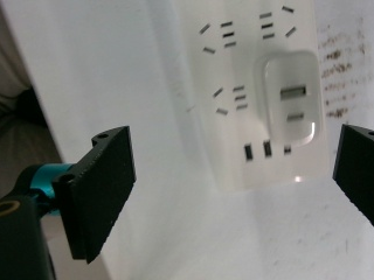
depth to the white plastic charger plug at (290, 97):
169 millimetres
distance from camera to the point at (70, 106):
221 millimetres
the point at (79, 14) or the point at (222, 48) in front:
The point at (222, 48)
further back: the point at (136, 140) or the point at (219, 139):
The point at (136, 140)
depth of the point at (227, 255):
246 millimetres
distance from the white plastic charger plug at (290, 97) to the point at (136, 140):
130 millimetres
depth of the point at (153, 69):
204 millimetres
